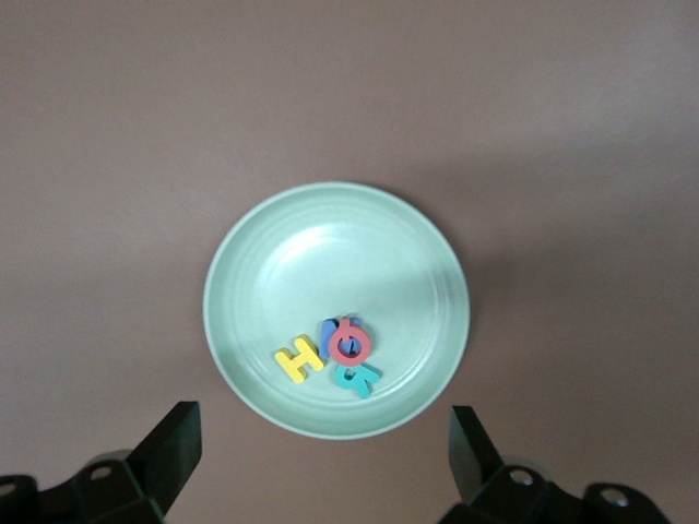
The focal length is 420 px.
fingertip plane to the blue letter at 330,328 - 17 cm
